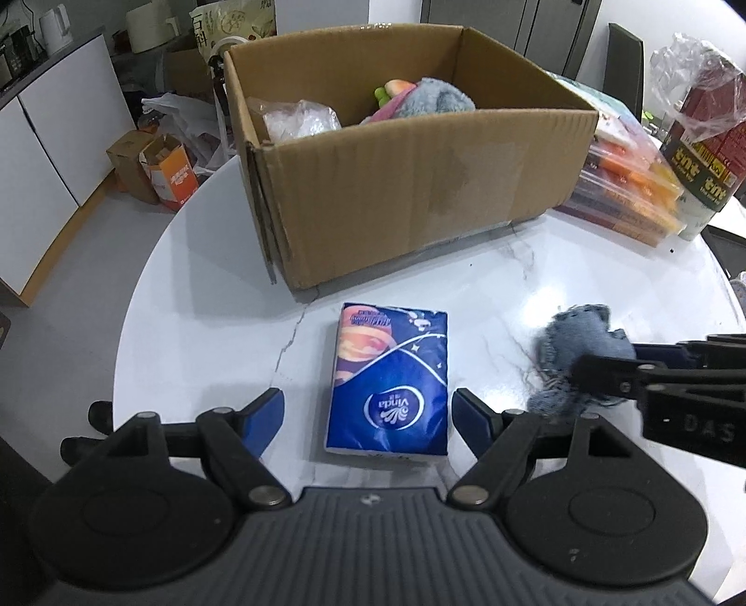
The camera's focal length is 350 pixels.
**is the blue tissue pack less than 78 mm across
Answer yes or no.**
Yes.

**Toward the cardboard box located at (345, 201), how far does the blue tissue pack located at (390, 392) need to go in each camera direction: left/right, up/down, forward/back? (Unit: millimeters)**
19 to the left, 81 up, 7 back

